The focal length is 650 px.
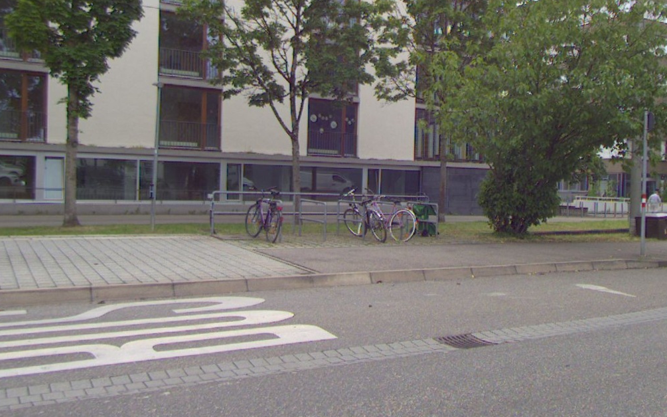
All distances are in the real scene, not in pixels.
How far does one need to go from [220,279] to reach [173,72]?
18.4 meters

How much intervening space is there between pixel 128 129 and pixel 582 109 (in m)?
17.0

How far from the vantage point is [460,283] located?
970 cm

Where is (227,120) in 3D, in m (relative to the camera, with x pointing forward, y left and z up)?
(26.52, 4.31, 3.45)

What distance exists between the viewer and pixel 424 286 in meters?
9.45

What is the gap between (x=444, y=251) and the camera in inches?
466

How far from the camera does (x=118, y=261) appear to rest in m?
9.49

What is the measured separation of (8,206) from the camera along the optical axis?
2163 centimetres

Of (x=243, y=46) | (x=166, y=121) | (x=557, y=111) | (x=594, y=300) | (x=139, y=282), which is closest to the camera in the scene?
(x=139, y=282)

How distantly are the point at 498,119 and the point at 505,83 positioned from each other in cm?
74

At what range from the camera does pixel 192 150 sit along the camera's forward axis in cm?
2449

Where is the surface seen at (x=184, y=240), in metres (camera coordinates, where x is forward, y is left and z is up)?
(12.09, 2.74, -0.57)

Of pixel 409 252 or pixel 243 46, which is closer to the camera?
pixel 409 252

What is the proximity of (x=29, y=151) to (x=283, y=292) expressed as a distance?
54.2 feet

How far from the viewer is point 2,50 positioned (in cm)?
2255

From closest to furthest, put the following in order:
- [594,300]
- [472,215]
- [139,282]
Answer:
[139,282]
[594,300]
[472,215]

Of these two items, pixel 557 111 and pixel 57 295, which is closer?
pixel 57 295

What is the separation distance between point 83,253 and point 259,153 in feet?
52.4

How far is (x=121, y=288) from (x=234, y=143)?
62.4 ft

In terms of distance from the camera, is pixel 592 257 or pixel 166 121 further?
pixel 166 121

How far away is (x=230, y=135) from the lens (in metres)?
26.6

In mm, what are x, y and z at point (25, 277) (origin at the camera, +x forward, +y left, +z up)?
(8044, 3743, -796)

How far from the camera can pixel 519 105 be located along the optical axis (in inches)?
580
